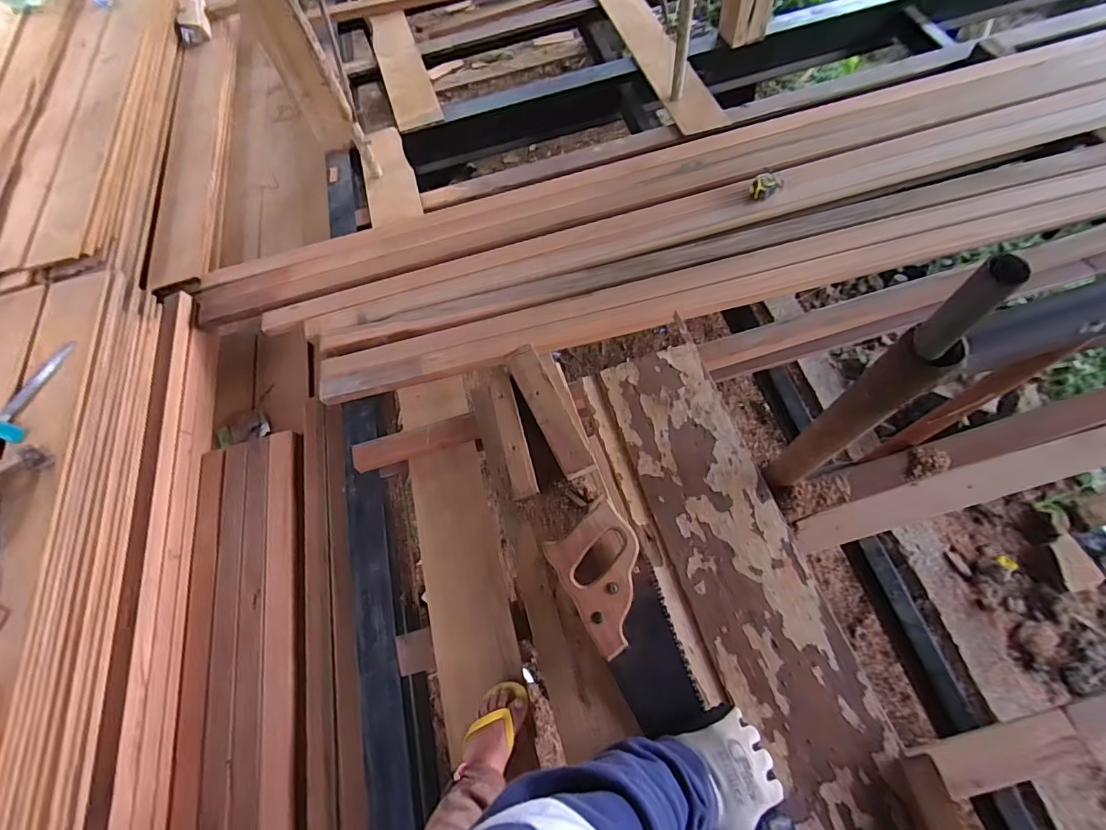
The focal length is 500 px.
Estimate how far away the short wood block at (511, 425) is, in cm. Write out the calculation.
Edge pixels: (495, 369), (528, 497)
True span ~ 17.7 cm
Span in the image = sqrt((528 - 495)**2 + (497 - 369)**2) = 132 px
Depth = focal length * true span / span in the image = 500 * 17.7 / 132 = 67.0 cm
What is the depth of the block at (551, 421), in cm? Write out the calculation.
Edge pixels: (521, 348), (588, 472)
True span ~ 19.1 cm
Span in the image = sqrt((588 - 521)**2 + (472 - 348)**2) = 141 px
Depth = focal length * true span / span in the image = 500 * 19.1 / 141 = 67.7 cm
